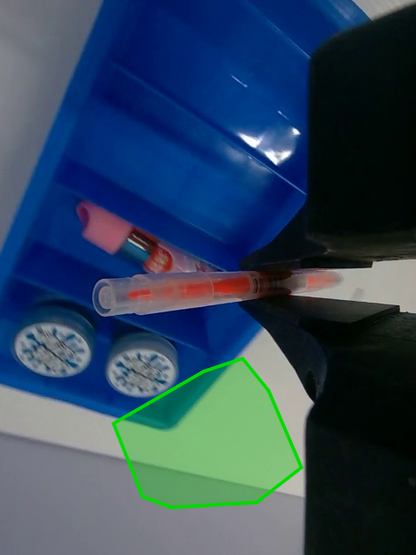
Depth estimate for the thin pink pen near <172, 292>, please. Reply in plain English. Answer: Close to 10.5 centimeters.
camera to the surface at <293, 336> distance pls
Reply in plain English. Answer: Roughly 8.9 centimeters from the viewpoint.
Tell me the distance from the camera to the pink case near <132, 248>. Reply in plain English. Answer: It's 27.3 centimeters away.
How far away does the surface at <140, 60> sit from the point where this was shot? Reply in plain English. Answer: Somewhere near 24.1 centimeters.
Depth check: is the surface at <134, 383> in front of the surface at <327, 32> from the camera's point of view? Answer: no
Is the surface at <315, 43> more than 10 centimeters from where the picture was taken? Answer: yes
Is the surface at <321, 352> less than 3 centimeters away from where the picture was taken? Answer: no
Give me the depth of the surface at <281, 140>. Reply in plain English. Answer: Depth: 28.5 centimeters.
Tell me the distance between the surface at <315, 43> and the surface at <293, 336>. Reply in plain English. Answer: I'd say 24.4 centimeters.
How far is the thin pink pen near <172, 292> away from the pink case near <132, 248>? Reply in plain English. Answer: Somewhere around 17.8 centimeters.
